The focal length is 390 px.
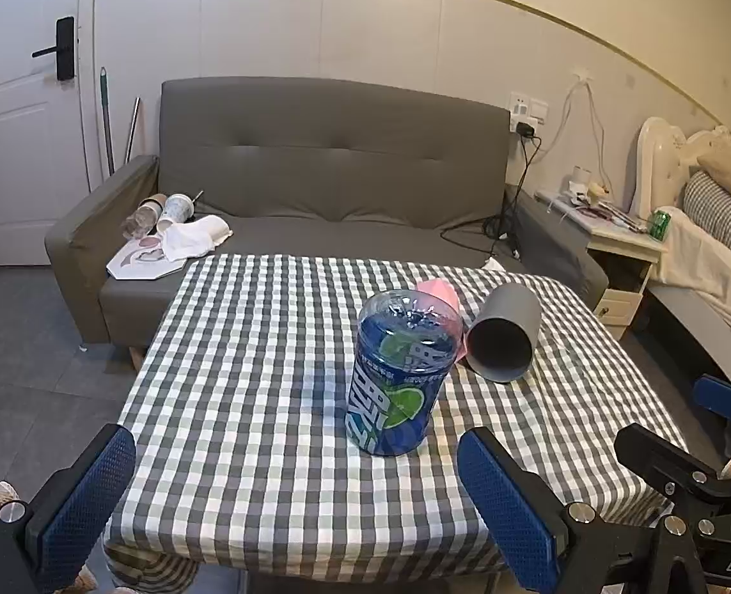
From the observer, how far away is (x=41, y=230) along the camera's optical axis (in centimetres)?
120.9

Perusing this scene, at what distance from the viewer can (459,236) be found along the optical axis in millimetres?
1251

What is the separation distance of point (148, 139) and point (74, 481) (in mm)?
1397

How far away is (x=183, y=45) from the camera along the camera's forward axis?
0.995 metres

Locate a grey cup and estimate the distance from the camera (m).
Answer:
[506, 340], 0.408 m

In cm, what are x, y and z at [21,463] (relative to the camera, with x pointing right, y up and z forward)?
(-80.0, -39.9, 60.3)

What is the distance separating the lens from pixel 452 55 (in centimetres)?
113.5

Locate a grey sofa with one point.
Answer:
(330,167)

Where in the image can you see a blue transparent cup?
(397, 375)

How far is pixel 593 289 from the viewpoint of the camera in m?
0.896

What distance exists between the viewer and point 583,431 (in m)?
0.327

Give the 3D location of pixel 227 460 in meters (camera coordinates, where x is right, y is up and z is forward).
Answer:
(-0.095, -0.117, 0.251)

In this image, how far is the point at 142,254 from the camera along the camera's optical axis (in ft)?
2.898

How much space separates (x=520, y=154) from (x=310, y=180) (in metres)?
0.775

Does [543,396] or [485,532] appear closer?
[485,532]

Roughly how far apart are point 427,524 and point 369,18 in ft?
4.354

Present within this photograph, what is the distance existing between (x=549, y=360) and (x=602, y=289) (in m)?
0.636

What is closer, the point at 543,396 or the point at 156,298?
the point at 543,396

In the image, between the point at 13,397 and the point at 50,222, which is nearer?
the point at 13,397

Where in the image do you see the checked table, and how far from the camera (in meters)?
(247,391), 0.311 meters

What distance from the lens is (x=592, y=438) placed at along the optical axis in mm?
322
